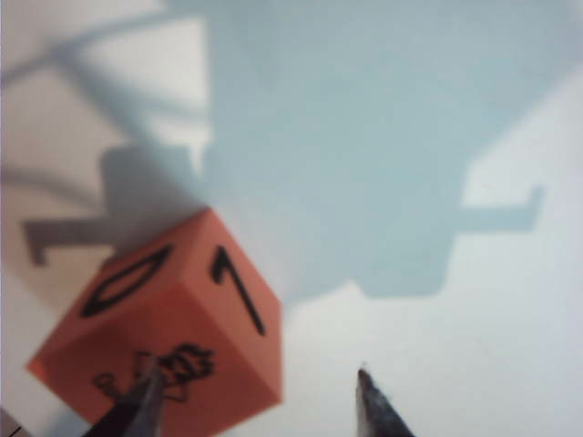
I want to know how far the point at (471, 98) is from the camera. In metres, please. Approximately 0.14 metres.
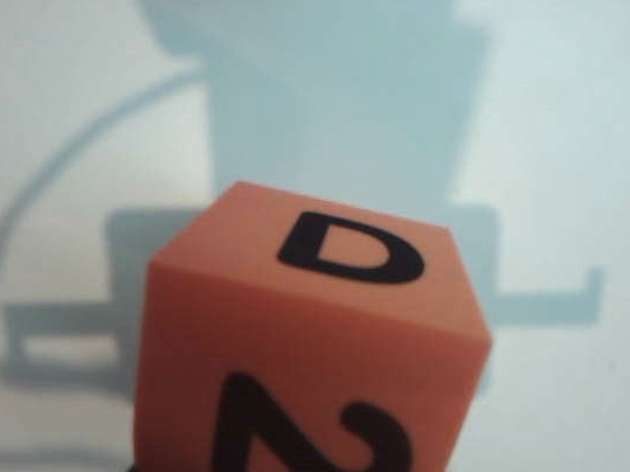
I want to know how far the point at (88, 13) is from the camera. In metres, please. Approximately 0.15 metres.
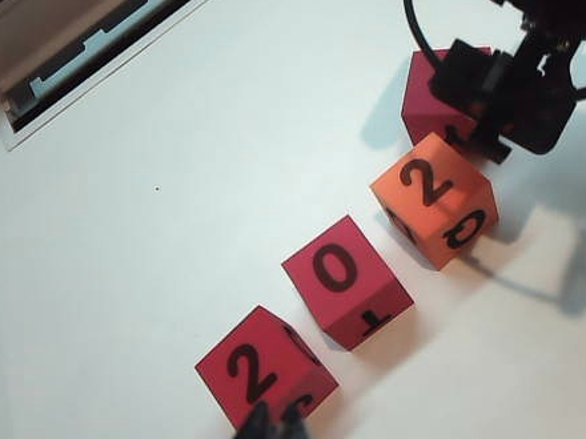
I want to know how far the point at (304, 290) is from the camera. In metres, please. Approximately 0.35 metres.
